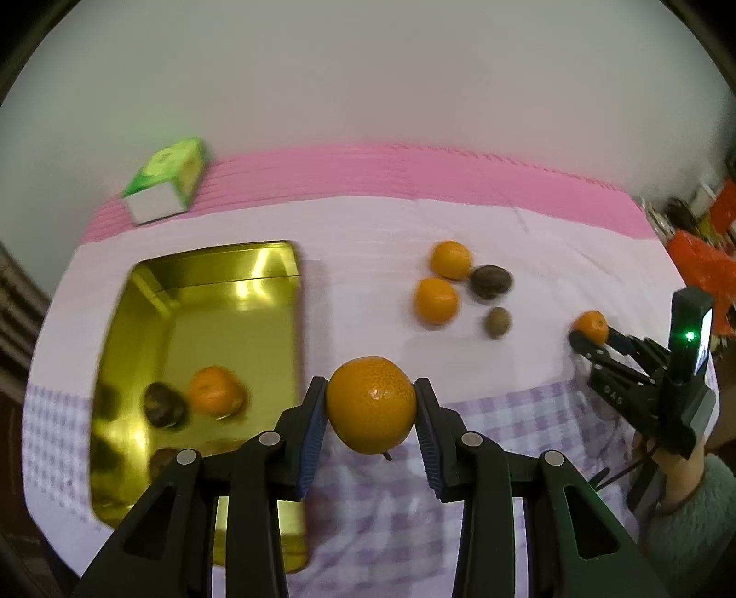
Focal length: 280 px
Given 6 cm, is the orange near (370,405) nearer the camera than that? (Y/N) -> N.
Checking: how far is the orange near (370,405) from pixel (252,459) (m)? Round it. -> 0.05 m.
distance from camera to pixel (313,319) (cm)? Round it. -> 24 cm.
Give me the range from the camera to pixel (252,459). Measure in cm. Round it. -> 6 cm.
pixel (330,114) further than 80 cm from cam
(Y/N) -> N.
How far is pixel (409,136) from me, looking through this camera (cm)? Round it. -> 39 cm.
